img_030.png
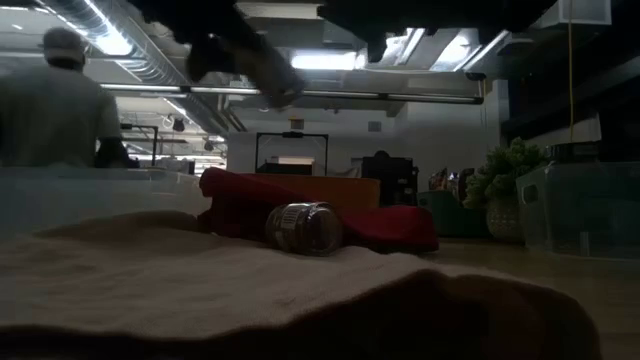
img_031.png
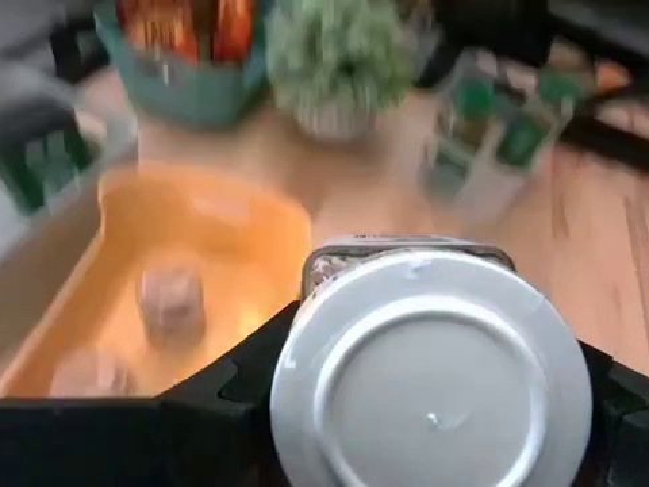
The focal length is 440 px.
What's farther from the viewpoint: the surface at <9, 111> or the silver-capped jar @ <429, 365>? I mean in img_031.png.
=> The surface at <9, 111>
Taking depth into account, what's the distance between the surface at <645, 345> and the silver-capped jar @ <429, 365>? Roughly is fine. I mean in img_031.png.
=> Approximately 43 centimetres
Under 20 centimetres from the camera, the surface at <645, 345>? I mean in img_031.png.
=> Nope
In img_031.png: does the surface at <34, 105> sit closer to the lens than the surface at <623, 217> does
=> Yep
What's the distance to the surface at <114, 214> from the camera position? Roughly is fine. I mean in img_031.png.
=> Approximately 31 centimetres
